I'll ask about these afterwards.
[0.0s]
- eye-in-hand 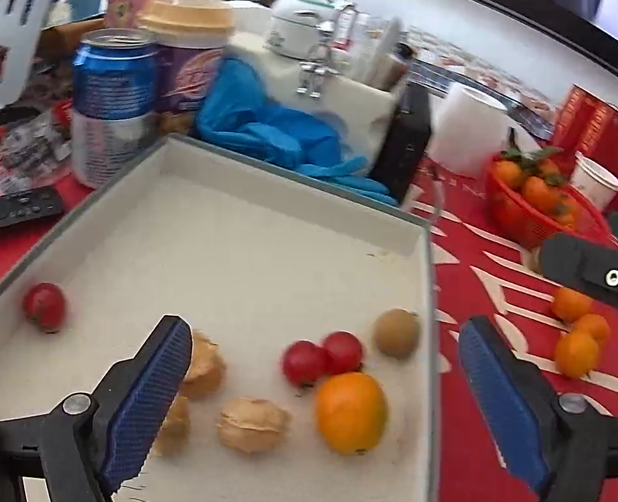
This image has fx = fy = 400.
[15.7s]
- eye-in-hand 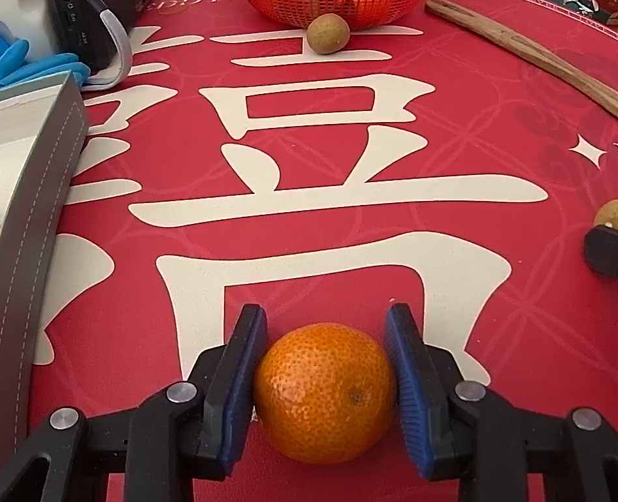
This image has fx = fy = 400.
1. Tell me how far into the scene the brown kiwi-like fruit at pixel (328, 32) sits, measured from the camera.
21.8 cm
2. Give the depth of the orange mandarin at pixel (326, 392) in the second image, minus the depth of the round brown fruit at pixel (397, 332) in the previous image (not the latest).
-12.7 cm
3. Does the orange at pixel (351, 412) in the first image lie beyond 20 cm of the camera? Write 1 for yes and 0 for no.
0
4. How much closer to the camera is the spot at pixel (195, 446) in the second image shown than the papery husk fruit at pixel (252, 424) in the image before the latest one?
8.2 cm
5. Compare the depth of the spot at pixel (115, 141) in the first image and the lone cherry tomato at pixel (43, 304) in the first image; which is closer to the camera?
the lone cherry tomato at pixel (43, 304) in the first image
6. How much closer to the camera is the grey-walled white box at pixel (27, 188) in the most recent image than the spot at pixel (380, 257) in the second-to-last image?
16.7 cm
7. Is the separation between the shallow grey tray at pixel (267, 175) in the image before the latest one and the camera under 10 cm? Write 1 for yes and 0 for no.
0
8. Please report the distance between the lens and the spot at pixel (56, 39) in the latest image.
20.7 cm
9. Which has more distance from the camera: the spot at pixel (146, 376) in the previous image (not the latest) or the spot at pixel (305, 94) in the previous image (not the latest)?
the spot at pixel (305, 94) in the previous image (not the latest)
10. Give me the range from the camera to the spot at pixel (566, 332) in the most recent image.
12.7 cm
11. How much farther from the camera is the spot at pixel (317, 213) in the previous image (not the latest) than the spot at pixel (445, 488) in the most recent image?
19.8 cm
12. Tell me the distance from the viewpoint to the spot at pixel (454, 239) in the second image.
15.2 cm
